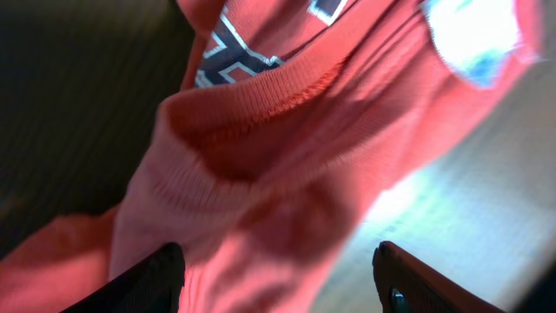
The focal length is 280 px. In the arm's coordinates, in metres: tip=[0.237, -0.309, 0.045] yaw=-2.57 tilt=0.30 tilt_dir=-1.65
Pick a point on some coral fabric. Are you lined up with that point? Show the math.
Coral fabric: pixel (282, 146)
Where the gripper would land: (263, 212)
Offset right in the image ≈ 0.009 m
Offset up in the image ≈ 0.031 m
Image right, in the arm's axes = (cos(yaw), sin(yaw)) = (cos(-2.57), sin(-2.57)) = (-0.841, -0.541)
Image up, in the arm's axes = (-sin(yaw), cos(yaw)) = (0.541, -0.841)
Move = offset right × image right + offset up × image up = 0.009 × (-0.841, -0.541) + 0.031 × (0.541, -0.841) = (0.009, -0.031) m
Target = tip + move = (0.237, -0.309) + (0.009, -0.031) = (0.246, -0.340) m
Distance to move = √(0.009² + (-0.031)²) = 0.032 m
Lined up (within 0.02 m)? 0.032 ≥ 0.02, so no
